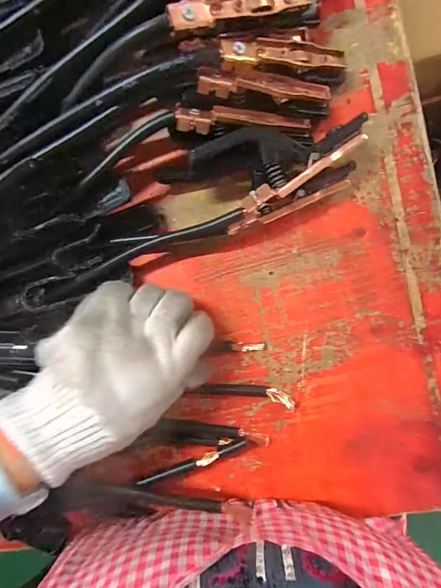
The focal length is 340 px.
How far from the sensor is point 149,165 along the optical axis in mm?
274

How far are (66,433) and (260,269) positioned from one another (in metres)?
0.174

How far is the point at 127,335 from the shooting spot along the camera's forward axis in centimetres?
21.4

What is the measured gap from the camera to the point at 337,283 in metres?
0.266

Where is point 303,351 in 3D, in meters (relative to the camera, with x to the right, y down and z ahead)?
(0.067, 0.046, 0.273)

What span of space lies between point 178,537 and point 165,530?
1.6 centimetres

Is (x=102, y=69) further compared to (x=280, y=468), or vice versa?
(x=280, y=468)

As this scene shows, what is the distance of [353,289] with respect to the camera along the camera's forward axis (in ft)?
0.868

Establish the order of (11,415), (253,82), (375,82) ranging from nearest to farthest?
1. (11,415)
2. (253,82)
3. (375,82)

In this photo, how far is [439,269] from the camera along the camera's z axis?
25.4cm

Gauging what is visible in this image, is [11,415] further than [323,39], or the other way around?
[323,39]

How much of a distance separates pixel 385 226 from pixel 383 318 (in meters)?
0.071

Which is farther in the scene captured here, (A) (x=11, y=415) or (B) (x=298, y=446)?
(B) (x=298, y=446)

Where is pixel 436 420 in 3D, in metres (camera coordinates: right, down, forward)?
(0.165, 0.096, 0.262)

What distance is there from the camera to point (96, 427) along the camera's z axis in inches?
8.14

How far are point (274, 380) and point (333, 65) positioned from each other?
0.787 feet

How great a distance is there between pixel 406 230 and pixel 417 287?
1.72 inches

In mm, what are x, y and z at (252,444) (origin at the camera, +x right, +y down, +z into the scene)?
(27, 124, 285)

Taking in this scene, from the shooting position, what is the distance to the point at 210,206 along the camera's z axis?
0.906 feet

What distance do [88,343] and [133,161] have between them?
0.499 feet

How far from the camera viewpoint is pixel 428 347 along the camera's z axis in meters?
0.260

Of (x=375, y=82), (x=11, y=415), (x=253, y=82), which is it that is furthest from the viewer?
(x=375, y=82)

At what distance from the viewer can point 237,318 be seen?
0.278 m
